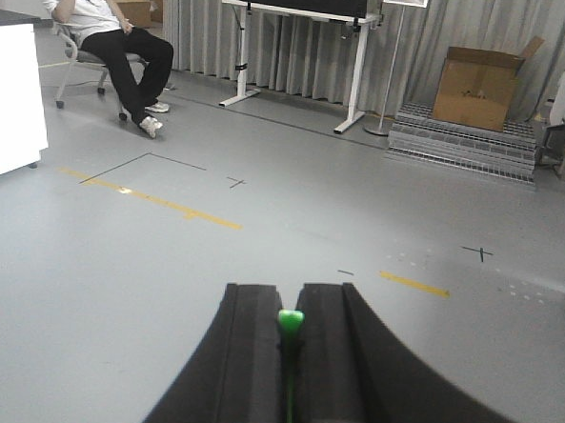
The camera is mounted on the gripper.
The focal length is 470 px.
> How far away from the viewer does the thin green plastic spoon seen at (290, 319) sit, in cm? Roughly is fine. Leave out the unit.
11
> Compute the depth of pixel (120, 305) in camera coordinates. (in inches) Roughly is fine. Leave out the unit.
64
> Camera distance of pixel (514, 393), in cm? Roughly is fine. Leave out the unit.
146
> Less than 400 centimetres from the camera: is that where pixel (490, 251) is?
Yes
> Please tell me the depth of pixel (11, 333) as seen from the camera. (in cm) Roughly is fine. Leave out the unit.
148
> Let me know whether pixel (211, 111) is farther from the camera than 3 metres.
Yes
